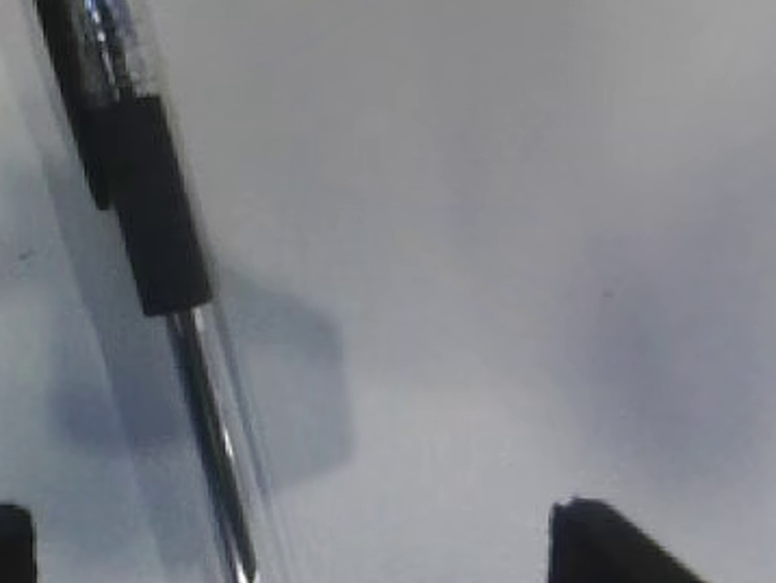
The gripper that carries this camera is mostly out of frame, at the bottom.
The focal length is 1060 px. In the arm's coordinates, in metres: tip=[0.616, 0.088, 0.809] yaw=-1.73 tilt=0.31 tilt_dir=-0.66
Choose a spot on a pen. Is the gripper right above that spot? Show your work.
Pen: at (165, 311)
Going straight down, the gripper lands at: (253, 486)
Error right in the picture ≈ -0.012 m
Error up in the picture ≈ 0.026 m
Picture right, in the arm's axes = (cos(yaw), sin(yaw)) = (cos(-1.73), sin(-1.73)) = (-0.159, -0.987)
Picture up, in the arm's axes = (-sin(yaw), cos(yaw)) = (0.987, -0.159)
Move = error right × picture right + error up × picture up = -0.012 × (-0.159, -0.987) + 0.026 × (0.987, -0.159) = (0.028, 0.008) m
New position = tip + move = (0.616, 0.088) + (0.028, 0.008) = (0.644, 0.096) m
Length of the move = √(0.028² + 0.008²) = 0.029 m
Lined up (within 0.02 m)? 0.029 ≥ 0.02, so no
